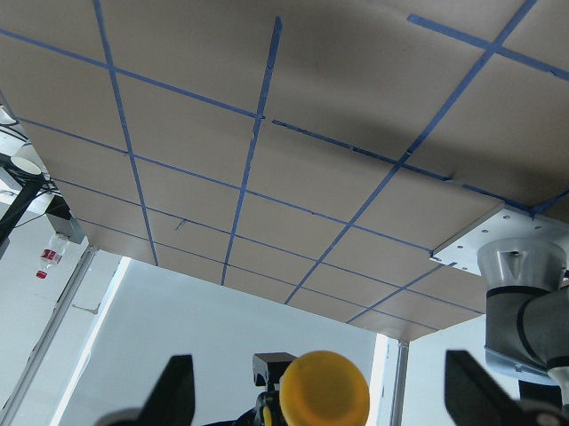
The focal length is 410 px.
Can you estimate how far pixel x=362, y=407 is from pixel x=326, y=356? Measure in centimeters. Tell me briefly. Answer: Best guess: 3.7 cm.
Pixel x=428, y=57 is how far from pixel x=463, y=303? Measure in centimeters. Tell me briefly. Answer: Best guess: 79.9 cm.
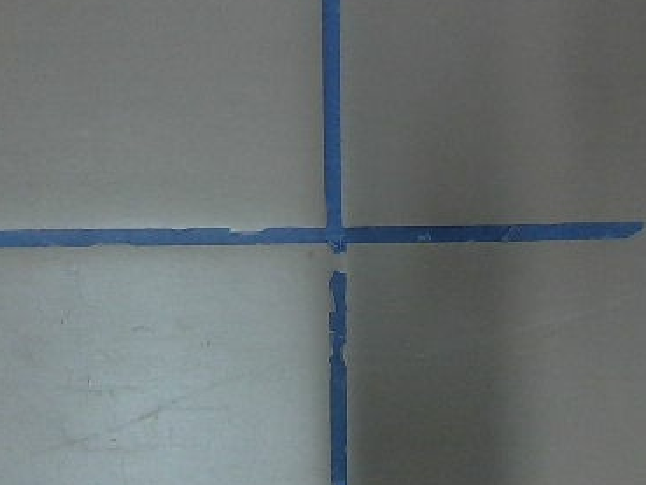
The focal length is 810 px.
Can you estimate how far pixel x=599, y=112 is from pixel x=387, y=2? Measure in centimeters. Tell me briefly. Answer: Best guess: 14.0 cm.
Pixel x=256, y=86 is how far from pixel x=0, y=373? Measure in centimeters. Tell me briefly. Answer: Best guess: 23.0 cm.
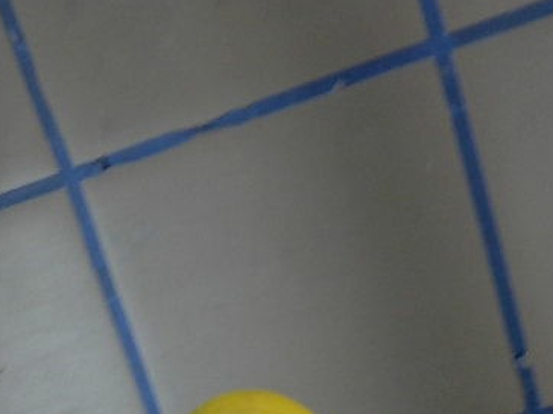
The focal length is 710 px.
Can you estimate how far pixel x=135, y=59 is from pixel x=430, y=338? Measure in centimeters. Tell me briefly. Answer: Best guess: 25.4 cm.
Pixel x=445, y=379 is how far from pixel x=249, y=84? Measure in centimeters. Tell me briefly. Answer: Best guess: 22.5 cm.
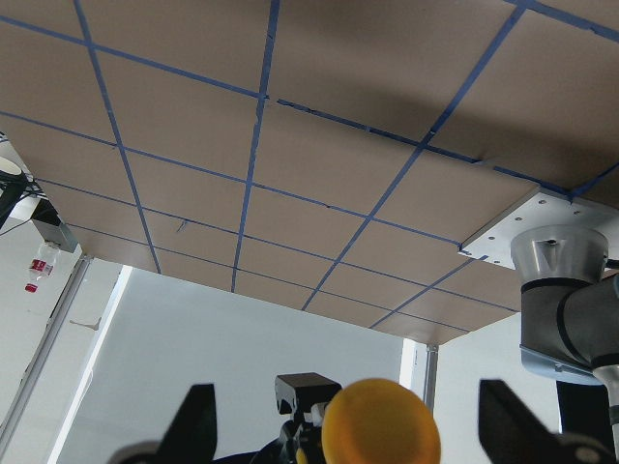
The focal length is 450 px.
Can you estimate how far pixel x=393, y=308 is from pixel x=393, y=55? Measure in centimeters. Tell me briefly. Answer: Best guess: 89.6 cm.
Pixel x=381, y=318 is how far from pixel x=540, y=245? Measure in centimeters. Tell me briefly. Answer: Best guess: 71.4 cm.
